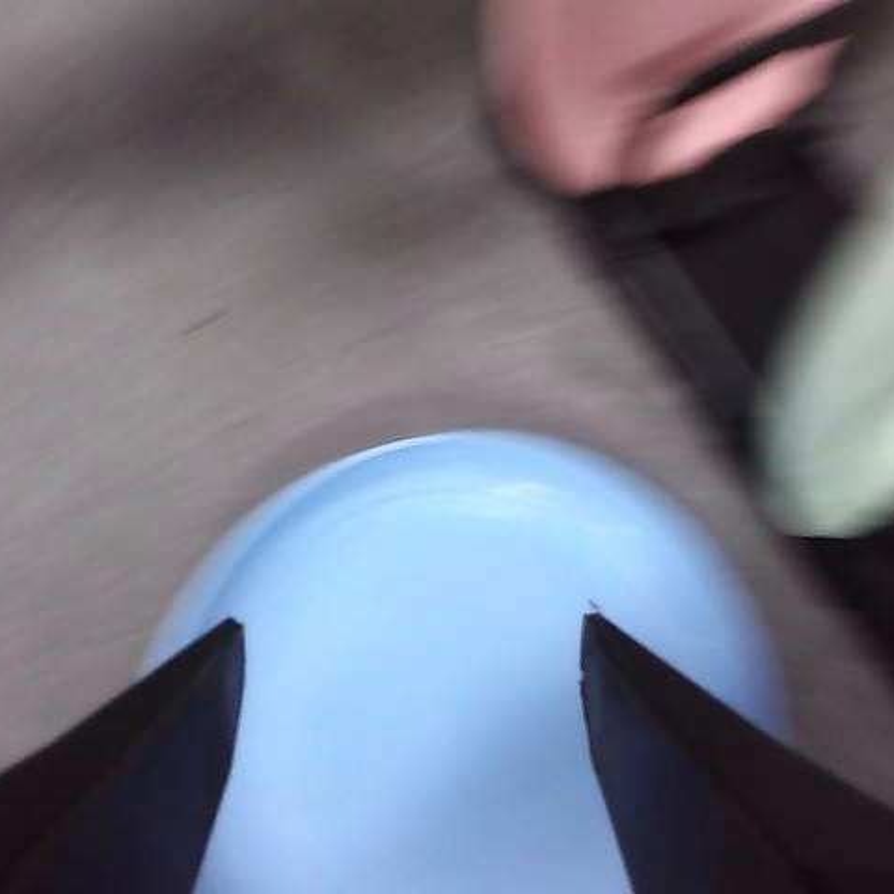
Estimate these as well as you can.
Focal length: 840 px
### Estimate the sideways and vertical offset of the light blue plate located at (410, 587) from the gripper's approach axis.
Left 0.1 cm, down 7.9 cm.

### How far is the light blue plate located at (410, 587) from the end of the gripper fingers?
16.9 cm.

